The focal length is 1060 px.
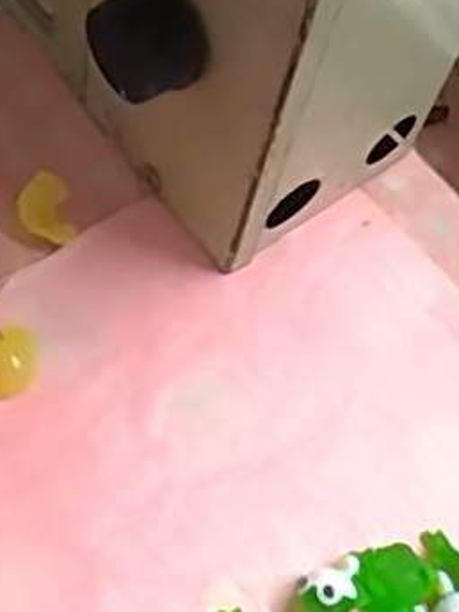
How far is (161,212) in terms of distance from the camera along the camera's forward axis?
1.148 ft

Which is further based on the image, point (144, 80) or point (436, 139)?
point (436, 139)

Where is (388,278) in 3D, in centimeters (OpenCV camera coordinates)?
(5.1, -0.9, 34.9)

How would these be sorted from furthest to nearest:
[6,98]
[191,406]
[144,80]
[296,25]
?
[6,98], [191,406], [144,80], [296,25]

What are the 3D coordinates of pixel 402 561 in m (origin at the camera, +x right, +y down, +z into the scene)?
(0.046, 0.068, 0.298)

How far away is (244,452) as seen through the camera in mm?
317

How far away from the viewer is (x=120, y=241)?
342mm

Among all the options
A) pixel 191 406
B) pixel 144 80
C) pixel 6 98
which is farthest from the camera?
pixel 6 98

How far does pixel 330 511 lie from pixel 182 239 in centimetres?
9.6

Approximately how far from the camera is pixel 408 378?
0.334m

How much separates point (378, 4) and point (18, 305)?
0.144 m

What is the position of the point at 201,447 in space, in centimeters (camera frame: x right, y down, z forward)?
(-0.8, 4.1, 31.5)

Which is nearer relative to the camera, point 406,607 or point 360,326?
point 406,607

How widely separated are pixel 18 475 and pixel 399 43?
16.0cm

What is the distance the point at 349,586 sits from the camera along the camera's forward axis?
294 mm

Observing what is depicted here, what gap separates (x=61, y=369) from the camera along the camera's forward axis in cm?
32.0

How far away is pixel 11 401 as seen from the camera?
0.313m

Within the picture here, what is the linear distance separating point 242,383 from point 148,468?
0.039 m

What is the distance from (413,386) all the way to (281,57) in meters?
0.125

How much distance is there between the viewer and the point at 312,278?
34.5 cm

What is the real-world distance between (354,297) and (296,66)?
0.110m

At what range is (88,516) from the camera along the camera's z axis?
0.303m
